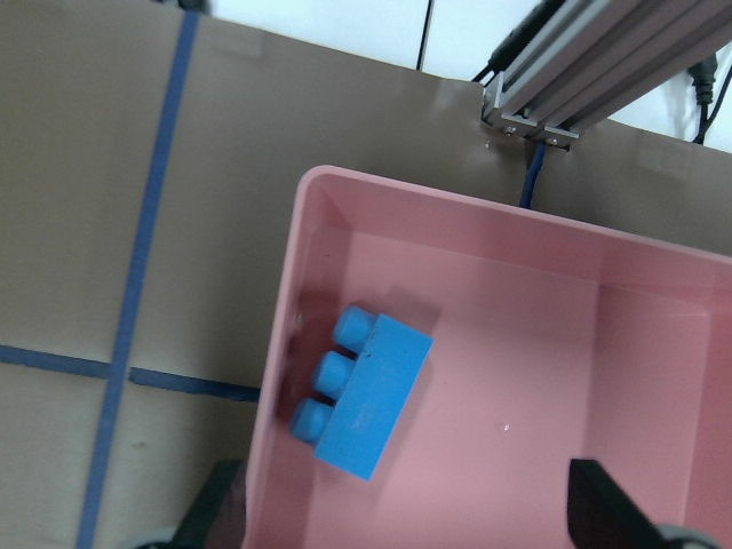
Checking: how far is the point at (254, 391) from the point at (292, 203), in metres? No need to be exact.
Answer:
Close to 0.13 m.
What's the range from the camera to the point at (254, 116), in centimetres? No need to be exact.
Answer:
36 cm, roughly.
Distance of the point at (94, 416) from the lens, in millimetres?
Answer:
Roughly 330 mm.
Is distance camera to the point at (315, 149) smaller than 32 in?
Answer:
yes
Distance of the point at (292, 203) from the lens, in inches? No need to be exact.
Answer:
About 14 in.
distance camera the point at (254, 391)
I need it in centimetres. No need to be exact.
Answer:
It's about 34 cm away.
